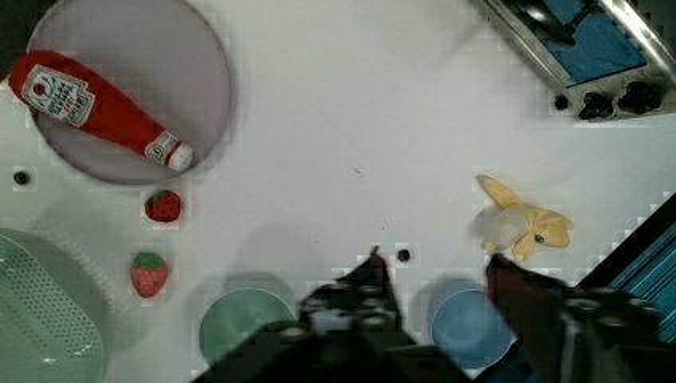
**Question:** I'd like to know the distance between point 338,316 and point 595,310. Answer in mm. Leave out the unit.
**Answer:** 64

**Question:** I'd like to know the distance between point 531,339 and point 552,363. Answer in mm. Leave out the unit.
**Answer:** 11

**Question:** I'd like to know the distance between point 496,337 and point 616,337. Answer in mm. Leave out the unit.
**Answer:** 501

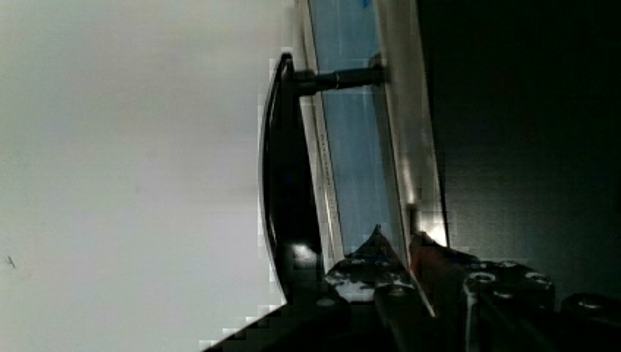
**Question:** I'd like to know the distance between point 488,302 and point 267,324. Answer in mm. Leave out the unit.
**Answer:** 55

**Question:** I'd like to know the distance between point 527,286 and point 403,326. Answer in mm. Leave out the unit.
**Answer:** 50

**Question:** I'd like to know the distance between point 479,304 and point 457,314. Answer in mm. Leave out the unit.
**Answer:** 12

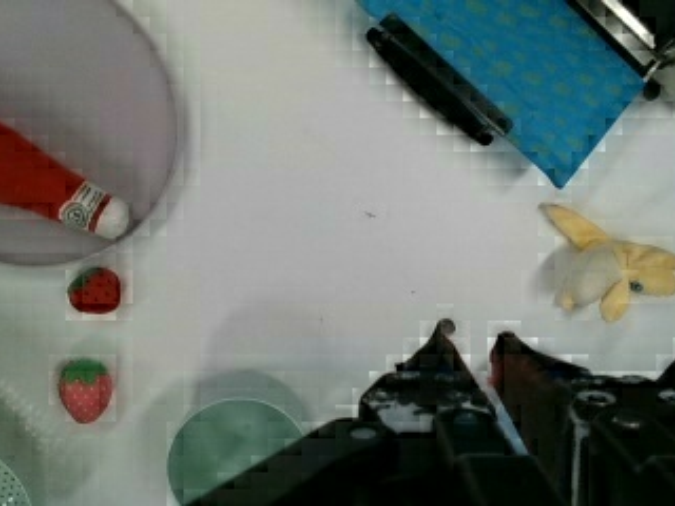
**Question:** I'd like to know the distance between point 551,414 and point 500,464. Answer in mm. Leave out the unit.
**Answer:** 44

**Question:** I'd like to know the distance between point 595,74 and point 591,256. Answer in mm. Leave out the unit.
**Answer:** 143

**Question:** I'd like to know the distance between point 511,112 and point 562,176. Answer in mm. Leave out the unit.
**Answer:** 61

